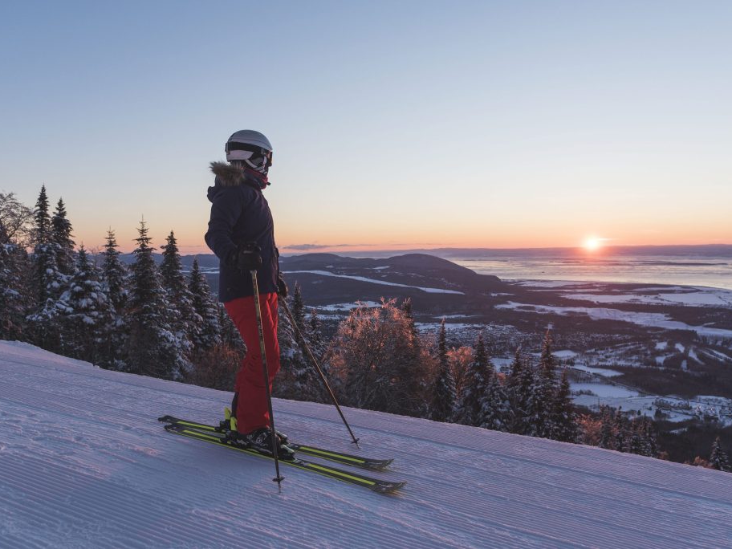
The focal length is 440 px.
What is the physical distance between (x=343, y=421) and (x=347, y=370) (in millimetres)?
26165

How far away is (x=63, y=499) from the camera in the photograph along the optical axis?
2.40m

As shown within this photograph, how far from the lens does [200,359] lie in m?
29.7

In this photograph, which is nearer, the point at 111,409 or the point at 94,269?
the point at 111,409

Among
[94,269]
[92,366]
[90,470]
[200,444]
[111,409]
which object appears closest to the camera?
[90,470]

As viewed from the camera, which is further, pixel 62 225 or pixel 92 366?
pixel 62 225

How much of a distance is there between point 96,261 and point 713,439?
95.1 meters

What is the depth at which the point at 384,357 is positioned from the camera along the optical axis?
29.5 m

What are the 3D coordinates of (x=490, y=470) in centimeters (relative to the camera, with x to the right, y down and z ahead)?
(97, 153, 337)

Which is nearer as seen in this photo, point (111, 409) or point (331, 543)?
point (331, 543)

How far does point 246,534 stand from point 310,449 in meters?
1.33

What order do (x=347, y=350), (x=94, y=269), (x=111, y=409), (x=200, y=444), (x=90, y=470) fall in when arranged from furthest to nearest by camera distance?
1. (x=347, y=350)
2. (x=94, y=269)
3. (x=111, y=409)
4. (x=200, y=444)
5. (x=90, y=470)

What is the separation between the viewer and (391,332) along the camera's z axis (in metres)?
29.7

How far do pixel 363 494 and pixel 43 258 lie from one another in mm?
32916

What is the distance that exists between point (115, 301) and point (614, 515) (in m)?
30.0

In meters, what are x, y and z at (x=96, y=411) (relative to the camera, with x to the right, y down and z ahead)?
(-2.52, 1.28, 4.19)

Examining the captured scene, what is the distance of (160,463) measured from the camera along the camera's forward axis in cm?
302

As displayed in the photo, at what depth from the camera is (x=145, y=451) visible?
322 centimetres

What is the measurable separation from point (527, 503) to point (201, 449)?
7.81ft

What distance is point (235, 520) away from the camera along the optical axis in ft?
7.58

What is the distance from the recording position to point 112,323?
26330mm

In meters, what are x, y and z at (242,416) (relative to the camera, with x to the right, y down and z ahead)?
(-0.94, 1.09, 3.40)

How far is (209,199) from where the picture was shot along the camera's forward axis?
11.0ft
